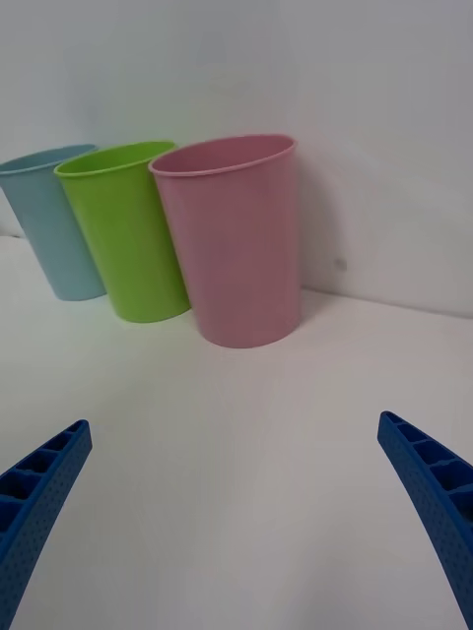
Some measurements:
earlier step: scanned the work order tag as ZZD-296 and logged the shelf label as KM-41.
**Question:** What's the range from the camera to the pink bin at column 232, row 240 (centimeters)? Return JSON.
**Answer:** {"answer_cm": 40.5}

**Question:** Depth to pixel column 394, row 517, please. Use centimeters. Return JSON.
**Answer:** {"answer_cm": 29.3}

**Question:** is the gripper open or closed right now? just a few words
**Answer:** it's open

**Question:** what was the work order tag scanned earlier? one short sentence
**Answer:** the work order tag was ZZD-296.

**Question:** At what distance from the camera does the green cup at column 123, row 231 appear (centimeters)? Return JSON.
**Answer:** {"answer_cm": 48.9}

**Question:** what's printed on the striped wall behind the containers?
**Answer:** the wall isn't striped, it's plain white with no print visible.

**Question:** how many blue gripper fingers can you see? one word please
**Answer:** two

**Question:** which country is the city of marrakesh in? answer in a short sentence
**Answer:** marrakesh is in morocco.

